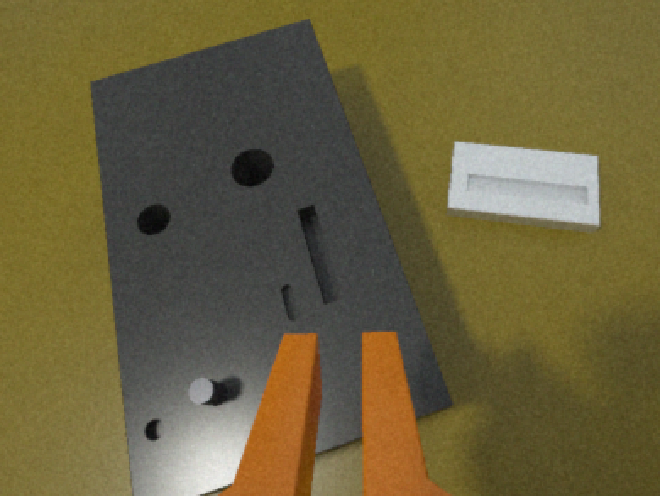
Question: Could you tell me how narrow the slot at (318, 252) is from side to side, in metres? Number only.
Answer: 0.007

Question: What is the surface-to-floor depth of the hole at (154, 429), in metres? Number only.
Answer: 0.006

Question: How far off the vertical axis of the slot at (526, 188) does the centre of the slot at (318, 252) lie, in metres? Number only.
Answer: 0.104

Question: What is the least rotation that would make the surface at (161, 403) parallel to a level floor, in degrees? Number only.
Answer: 0

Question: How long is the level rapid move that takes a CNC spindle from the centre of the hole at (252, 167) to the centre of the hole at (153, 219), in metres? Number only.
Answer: 0.043

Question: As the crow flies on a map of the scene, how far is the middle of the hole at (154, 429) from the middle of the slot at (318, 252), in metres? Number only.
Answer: 0.079

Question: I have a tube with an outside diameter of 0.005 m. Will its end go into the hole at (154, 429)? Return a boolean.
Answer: True

